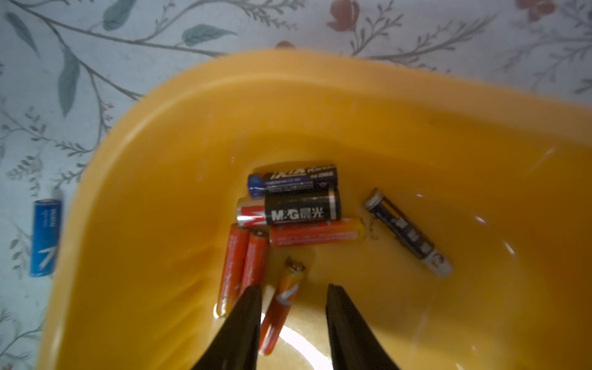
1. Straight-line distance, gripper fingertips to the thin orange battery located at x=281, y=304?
About 1 cm straight-line.
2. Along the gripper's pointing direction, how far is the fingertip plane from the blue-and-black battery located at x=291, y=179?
That'd be 2 cm.
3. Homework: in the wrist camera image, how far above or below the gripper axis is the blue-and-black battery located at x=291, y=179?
Go 5 cm up.
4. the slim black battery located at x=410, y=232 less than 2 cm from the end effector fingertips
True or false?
false
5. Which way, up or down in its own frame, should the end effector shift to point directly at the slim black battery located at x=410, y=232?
The gripper should go up.
